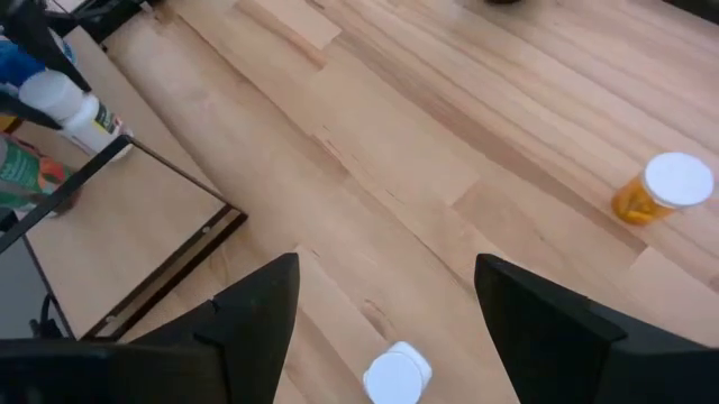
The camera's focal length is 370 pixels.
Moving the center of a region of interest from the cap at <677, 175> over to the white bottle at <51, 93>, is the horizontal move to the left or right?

left

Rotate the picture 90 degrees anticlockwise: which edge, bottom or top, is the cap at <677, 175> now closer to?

top

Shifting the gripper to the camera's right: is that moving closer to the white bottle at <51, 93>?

no

